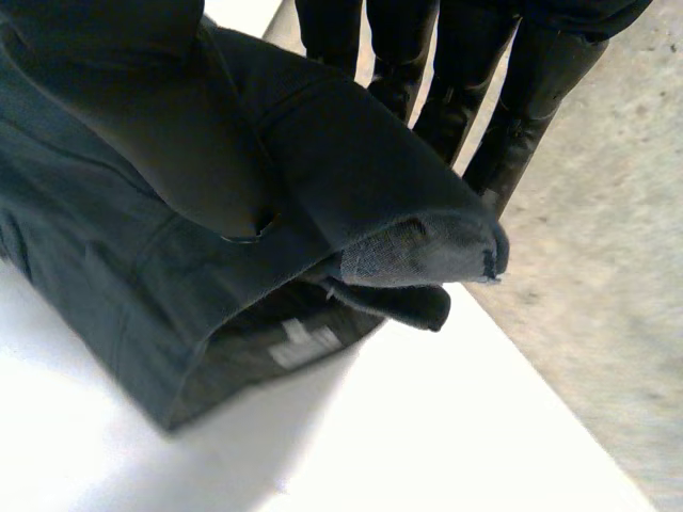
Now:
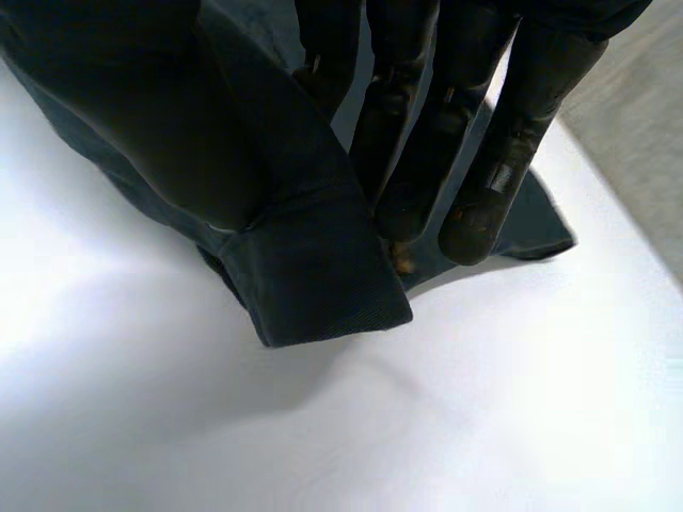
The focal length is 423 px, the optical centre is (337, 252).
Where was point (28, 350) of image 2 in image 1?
out of view
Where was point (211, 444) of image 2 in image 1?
out of view
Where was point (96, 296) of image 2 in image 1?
[19, 488]
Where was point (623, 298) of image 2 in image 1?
[485, 383]
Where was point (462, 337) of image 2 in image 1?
[357, 450]
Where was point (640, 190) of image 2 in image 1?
[486, 286]
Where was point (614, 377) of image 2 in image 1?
[485, 457]
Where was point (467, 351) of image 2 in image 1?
[362, 462]
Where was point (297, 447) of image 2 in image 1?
out of view
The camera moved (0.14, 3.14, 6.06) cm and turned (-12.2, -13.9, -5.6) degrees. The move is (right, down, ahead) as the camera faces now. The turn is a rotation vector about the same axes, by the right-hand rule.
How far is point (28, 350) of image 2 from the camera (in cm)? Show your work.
Match in image 1: out of view, so can't triangulate
Depth by eye ≈ 15.5 cm
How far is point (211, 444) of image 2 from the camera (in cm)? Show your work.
Match in image 1: out of view, so can't triangulate
Depth by eye ≈ 17.2 cm
